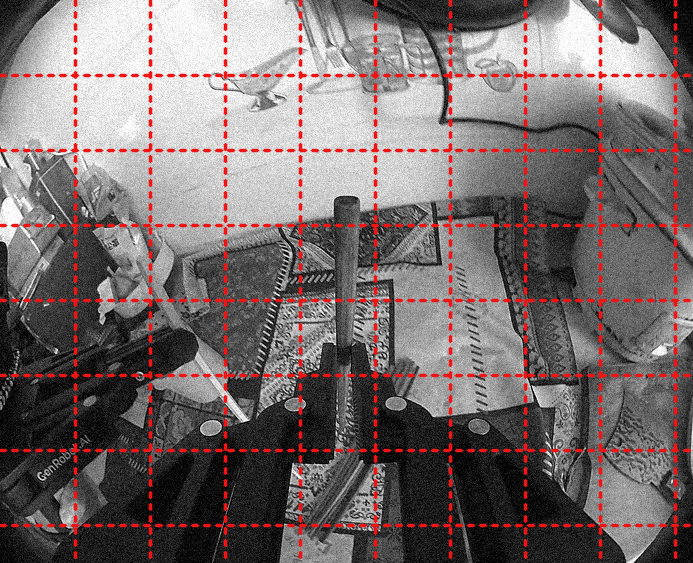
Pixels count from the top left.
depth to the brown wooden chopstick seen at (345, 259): 83 mm
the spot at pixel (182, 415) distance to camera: 323 mm
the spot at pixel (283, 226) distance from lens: 416 mm
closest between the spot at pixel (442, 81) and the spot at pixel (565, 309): The spot at pixel (442, 81)
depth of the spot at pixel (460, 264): 364 mm
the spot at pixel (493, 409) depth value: 236 mm
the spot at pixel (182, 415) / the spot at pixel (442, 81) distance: 565 mm
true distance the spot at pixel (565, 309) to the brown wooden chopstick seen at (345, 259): 365 mm
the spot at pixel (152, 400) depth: 349 mm
